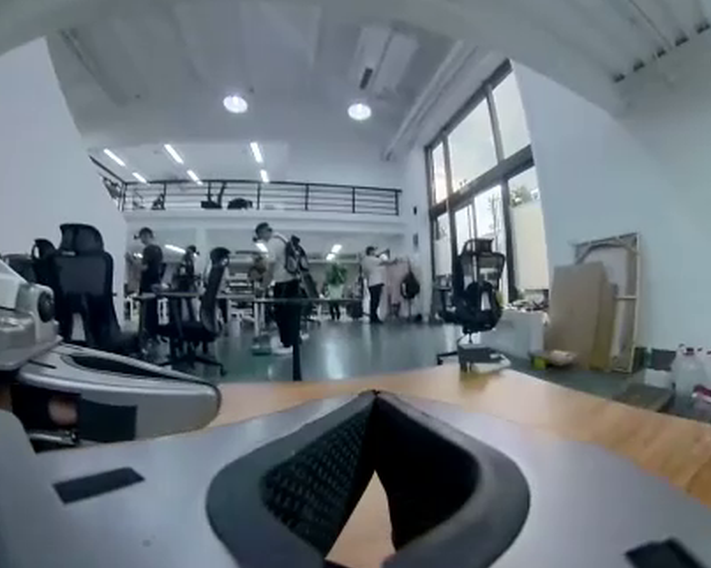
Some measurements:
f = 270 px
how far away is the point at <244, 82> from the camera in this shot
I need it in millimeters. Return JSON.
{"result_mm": 3917}
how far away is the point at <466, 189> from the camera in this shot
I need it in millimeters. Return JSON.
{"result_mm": 3993}
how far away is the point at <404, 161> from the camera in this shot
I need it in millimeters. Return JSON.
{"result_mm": 5680}
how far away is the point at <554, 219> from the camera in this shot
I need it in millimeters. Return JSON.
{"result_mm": 2281}
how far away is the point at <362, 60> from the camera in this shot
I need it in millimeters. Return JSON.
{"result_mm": 3543}
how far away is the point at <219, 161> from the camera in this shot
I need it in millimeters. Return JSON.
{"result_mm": 5210}
